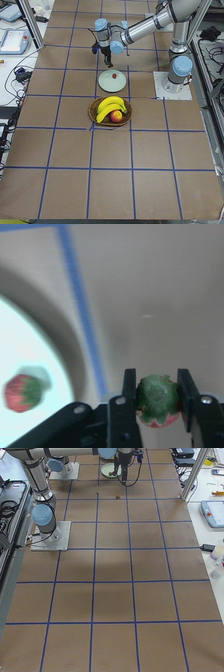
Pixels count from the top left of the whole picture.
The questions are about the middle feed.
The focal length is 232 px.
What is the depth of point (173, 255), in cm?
15.7
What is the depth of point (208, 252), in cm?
15.4
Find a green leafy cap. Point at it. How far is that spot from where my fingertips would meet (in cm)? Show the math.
Where the fingertips would meet: at (157, 384), depth ~ 15.9 cm
Green leafy cap: at (157, 401), depth ~ 13.0 cm
Ahead = object depth - fingertip depth = 13.0 - 15.9 = -2.9 cm
Right of the fingertips ~ -0.2 cm
Down from the fingertips ~ 0.2 cm
Total distance = sqrt(ahead**2 + right**2 + down**2) = sqrt((-2.9)**2 + (-0.2)**2 + 0.2**2) = 2.9 cm
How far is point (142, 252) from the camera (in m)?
0.16
